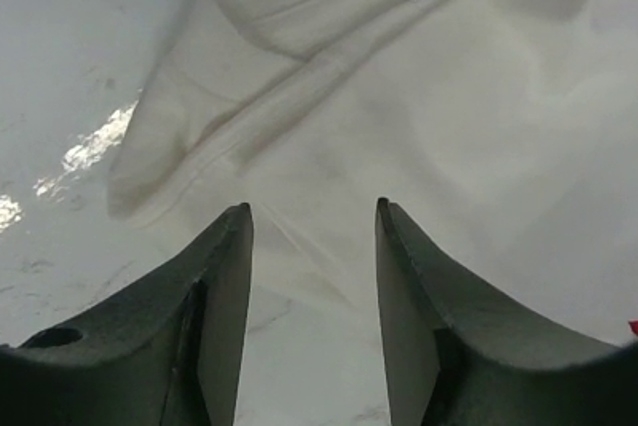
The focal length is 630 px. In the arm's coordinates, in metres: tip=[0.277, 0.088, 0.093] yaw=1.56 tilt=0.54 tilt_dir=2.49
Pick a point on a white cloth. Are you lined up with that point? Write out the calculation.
White cloth: at (582, 114)
Spot straight below the gripper: (235, 100)
Offset right in the picture ≈ 0.150 m
Offset up in the picture ≈ -0.026 m
Picture right, in the arm's axes = (cos(yaw), sin(yaw)) = (cos(1.56), sin(1.56)) = (0.011, 1.000)
Picture up, in the arm's axes = (-sin(yaw), cos(yaw)) = (-1.000, 0.011)
Move = offset right * picture right + offset up * picture up = 0.150 * (0.011, 1.000) + (-0.026) * (-1.000, 0.011) = (0.028, 0.150) m
Goal = tip + move = (0.277, 0.088) + (0.028, 0.150) = (0.305, 0.238) m
Length of the move = sqrt(0.028^2 + 0.150^2) = 0.153 m
Lined up (within 0.02 m)? 0.153 >= 0.02, so no
